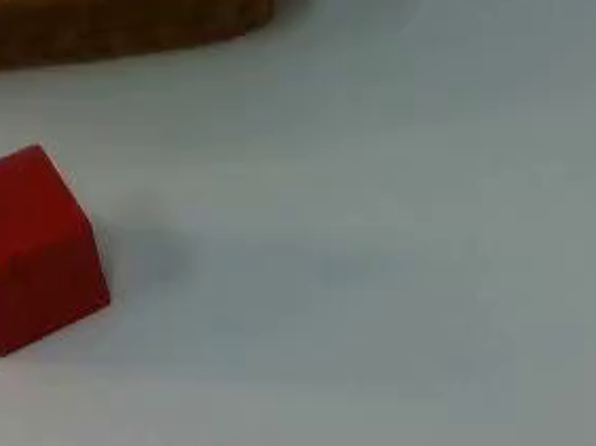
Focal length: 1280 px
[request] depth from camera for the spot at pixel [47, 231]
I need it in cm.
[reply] About 47.2 cm.
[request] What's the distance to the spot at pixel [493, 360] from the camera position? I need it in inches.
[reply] It's about 18.8 in away.
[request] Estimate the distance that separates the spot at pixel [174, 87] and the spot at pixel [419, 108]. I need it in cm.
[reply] I get 11.3 cm.
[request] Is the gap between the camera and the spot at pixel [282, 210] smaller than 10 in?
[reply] Nope.
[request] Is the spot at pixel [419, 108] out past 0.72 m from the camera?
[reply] Nope.
